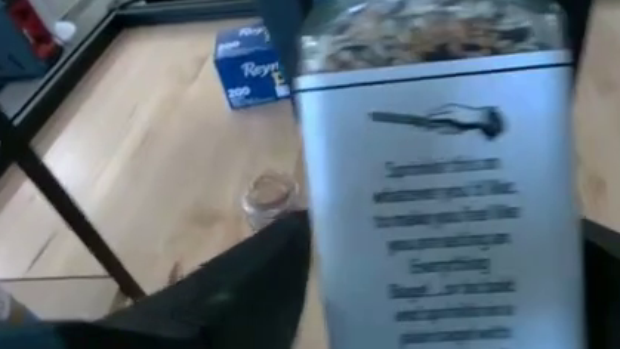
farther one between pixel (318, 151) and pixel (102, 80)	Pixel (102, 80).
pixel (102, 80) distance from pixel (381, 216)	55.5cm.
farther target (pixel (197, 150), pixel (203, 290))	Pixel (197, 150).
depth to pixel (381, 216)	7.1cm.
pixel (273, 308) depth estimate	8.2cm.
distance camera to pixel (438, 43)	6.6cm.
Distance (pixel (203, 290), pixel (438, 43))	4.8cm.
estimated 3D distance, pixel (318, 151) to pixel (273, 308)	2.8cm.
